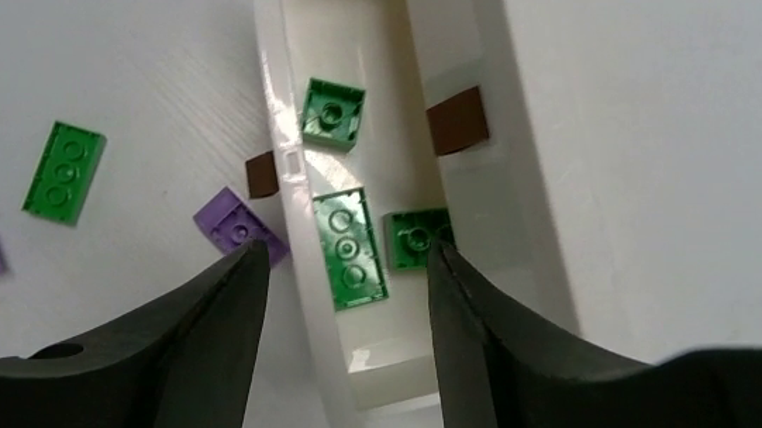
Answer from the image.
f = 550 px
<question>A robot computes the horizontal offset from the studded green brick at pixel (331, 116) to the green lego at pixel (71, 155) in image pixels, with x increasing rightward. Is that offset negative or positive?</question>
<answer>negative</answer>
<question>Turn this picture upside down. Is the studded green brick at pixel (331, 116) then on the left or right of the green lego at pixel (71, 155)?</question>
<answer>left</answer>
